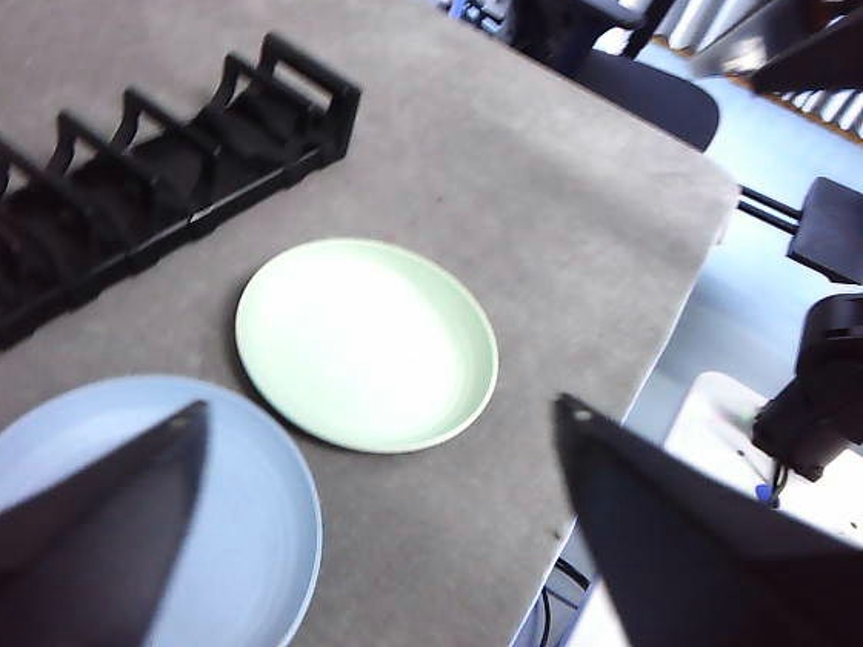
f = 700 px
Prompt: What is the projected distance from the fingertips to the blue plate at 240,524 along the approach direction, in inches? Number only.
Response: 9

Prompt: Tell me whether the blue plate at 240,524 is left or right of the end effector.
Response: left

Prompt: Is the blue plate at 240,524 higher or lower than the gripper's aim point in the wrist camera, and by what distance, in inches? Number only. Count down as positive.
Response: +8

